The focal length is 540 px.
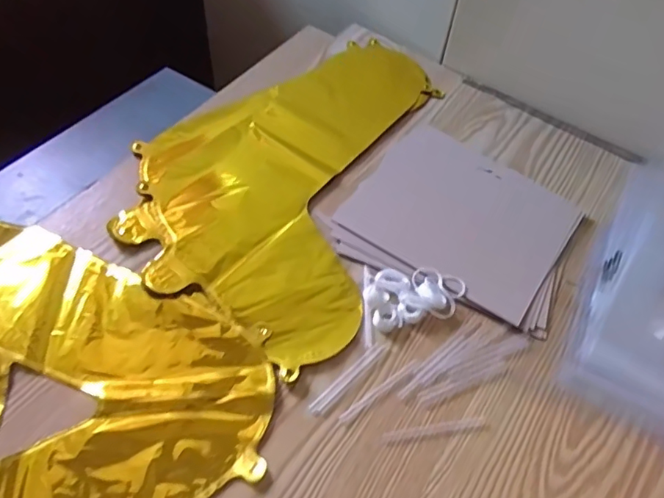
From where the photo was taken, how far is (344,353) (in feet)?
1.425

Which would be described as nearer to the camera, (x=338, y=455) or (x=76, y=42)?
(x=338, y=455)

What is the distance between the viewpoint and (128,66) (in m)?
1.151

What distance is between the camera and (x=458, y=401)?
418 mm

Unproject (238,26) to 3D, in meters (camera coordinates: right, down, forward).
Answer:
(-0.172, -0.410, 0.986)

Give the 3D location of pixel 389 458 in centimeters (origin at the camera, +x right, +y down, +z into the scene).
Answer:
(4.2, 15.2, 38.7)

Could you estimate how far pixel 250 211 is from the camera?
0.517 m

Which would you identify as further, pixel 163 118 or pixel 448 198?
pixel 163 118

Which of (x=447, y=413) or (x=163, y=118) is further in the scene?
(x=163, y=118)

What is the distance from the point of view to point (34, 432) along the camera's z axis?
0.381 m

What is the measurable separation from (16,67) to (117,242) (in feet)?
2.085

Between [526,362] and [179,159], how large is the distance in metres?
0.380

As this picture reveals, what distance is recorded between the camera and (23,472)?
14.21 inches

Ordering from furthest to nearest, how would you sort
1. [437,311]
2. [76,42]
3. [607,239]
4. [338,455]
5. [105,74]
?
[105,74], [76,42], [607,239], [437,311], [338,455]

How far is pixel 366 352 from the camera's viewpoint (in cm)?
43.8

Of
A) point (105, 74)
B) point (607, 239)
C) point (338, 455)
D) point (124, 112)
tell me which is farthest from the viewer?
point (105, 74)

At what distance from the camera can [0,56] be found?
87.3 cm

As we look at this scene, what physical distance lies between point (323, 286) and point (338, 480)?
161mm

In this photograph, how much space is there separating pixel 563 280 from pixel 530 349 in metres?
0.088

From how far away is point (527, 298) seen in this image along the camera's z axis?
477mm

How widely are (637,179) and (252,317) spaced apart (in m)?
0.441

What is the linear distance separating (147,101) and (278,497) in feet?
1.564

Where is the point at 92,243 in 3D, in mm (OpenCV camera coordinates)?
(-221, -5, 493)
